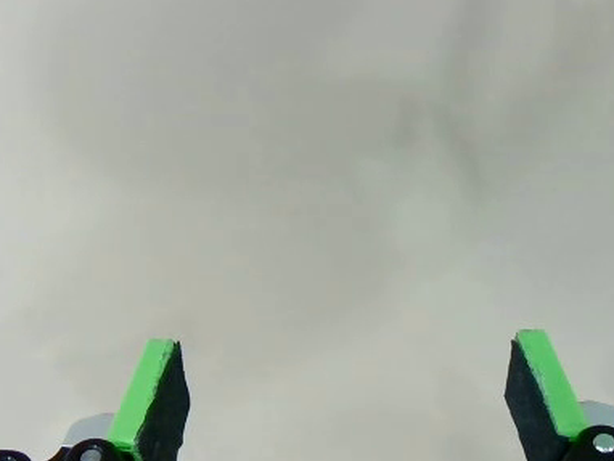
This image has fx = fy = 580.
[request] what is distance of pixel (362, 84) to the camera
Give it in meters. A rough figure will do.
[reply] I'd estimate 0.28 meters.
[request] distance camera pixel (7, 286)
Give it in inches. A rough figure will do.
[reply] Looks like 13 inches.
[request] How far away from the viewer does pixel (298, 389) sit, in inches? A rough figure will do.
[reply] Somewhere near 12 inches.
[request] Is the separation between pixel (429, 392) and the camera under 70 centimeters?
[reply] Yep.
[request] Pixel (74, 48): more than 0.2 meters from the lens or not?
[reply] Yep.
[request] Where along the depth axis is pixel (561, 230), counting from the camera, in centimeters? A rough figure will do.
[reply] It's roughly 28 centimeters from the lens.
